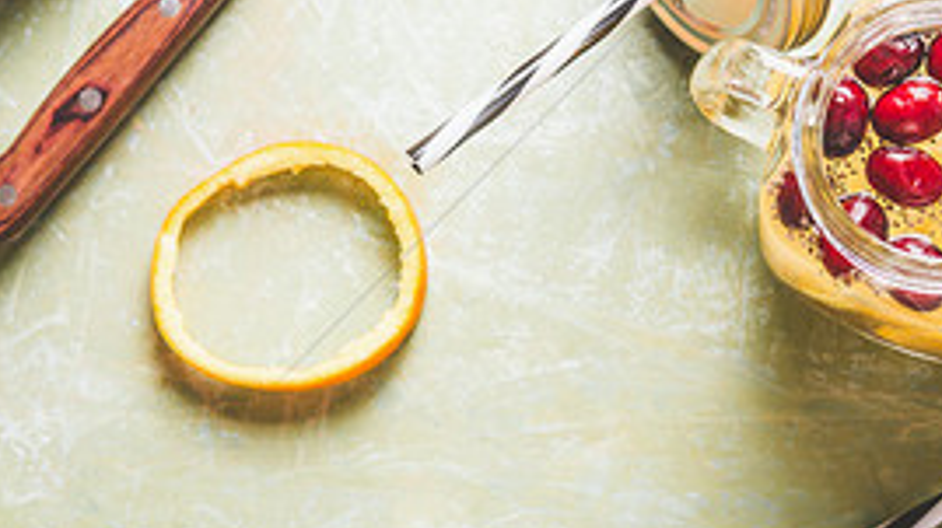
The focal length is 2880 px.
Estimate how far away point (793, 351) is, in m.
0.781
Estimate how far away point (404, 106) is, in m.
0.792
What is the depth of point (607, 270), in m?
0.786
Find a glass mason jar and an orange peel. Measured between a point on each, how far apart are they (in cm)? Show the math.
Glass mason jar: at (919, 166), depth ≈ 71.5 cm
Orange peel: at (344, 354), depth ≈ 77.3 cm
Offset in the image plane ≈ 16.1 cm
Depth offset = 77.3 - 71.5 = 5.8 cm
Distance = sqrt(offset in the image plane^2 + depth offset^2) = sqrt(16.1^2 + 5.8^2) = 17.1 cm
